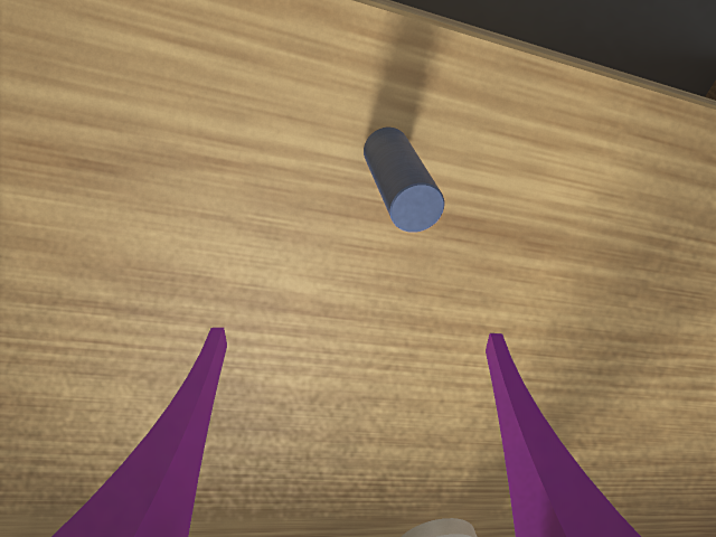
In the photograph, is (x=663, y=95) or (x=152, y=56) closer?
(x=152, y=56)

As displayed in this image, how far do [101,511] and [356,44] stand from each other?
238 mm

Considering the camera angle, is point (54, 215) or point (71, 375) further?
point (71, 375)

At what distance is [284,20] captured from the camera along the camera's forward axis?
26.2cm

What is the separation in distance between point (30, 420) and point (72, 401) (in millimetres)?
34

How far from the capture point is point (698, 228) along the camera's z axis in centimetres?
38.9

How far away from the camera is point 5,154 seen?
275 millimetres

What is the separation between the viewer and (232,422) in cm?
42.2

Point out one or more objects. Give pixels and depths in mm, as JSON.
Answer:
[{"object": "cylinder", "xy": [403, 180], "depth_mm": 253}]

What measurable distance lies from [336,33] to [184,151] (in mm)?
101

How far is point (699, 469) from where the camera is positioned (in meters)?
0.60

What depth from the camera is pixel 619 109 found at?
32.2 centimetres

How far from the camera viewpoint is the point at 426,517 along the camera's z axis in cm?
55.9

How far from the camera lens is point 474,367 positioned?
0.43m

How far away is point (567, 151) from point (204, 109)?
0.21 meters

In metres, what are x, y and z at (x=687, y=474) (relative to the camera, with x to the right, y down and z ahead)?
(0.366, 0.229, 0.604)

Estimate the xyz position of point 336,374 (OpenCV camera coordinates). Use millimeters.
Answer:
(-17, 80, 411)
